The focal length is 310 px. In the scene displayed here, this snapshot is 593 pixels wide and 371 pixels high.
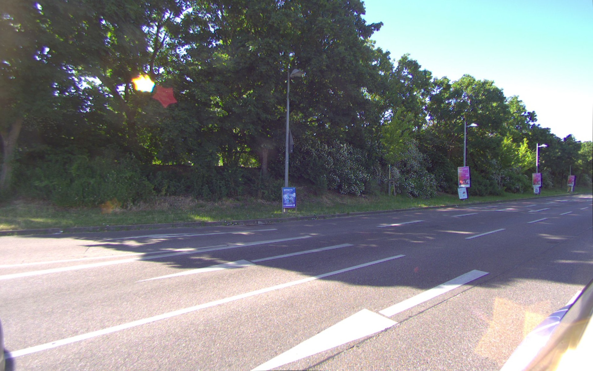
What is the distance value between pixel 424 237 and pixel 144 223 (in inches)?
340

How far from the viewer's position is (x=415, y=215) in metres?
14.5

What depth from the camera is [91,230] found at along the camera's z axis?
9.29m

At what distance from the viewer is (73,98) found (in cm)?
1359

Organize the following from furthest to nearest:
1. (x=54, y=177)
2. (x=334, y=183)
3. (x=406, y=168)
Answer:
1. (x=406, y=168)
2. (x=334, y=183)
3. (x=54, y=177)

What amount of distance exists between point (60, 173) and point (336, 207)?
12.3 m

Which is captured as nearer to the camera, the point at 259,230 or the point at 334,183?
the point at 259,230

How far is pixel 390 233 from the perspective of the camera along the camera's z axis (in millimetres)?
9312

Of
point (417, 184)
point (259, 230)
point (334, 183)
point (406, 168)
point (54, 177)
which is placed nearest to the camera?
point (259, 230)

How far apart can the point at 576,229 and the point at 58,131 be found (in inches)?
850

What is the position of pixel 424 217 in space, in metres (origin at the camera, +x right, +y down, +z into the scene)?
(5.82, 1.52, 13.49)

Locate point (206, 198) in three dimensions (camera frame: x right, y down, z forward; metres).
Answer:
(-3.98, 0.74, 14.25)

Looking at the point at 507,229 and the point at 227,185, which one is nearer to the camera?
the point at 507,229

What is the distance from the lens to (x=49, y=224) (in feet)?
29.9

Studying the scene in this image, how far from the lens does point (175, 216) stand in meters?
11.3

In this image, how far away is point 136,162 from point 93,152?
2.91 meters

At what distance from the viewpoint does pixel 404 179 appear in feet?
76.3

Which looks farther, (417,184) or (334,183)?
(417,184)

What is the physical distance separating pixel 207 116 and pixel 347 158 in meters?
10.6

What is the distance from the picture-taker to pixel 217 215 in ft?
39.8

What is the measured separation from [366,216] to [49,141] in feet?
50.5

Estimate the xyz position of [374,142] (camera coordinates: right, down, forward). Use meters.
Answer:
(6.89, -3.16, 25.87)

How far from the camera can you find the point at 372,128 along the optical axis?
26939 mm
